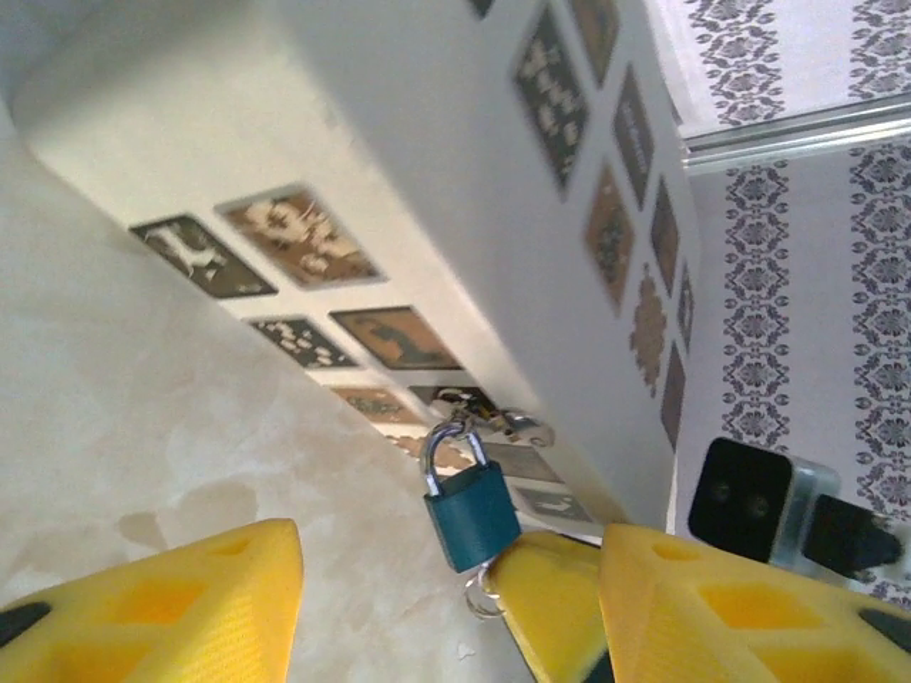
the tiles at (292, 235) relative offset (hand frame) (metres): left 0.032, up 0.043, forward 0.040
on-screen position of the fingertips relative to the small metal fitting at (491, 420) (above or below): below
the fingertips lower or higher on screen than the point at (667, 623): higher
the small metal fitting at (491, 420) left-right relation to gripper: right
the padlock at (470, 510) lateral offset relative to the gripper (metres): right 0.006
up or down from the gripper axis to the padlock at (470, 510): down
